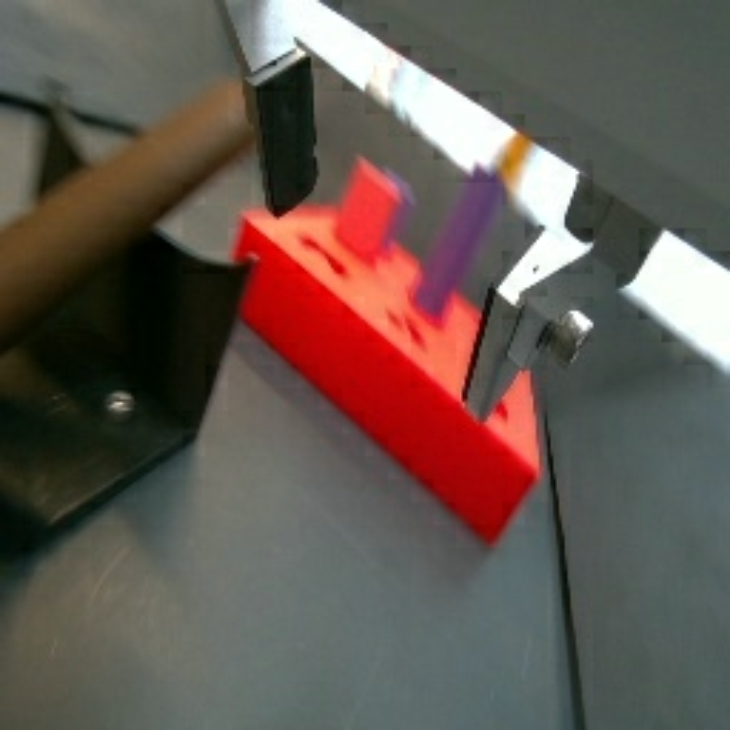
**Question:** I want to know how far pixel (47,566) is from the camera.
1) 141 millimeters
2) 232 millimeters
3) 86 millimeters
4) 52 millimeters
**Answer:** 1)

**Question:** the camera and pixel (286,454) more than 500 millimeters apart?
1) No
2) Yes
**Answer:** 1)

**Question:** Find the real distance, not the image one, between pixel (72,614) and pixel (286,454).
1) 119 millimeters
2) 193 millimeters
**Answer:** 1)

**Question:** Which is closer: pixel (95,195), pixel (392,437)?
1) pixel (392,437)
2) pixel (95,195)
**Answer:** 2)

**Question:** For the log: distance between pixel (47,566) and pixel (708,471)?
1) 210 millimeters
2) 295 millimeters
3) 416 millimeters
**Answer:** 3)

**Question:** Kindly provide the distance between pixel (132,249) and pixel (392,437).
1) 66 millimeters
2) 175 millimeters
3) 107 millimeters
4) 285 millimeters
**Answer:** 2)

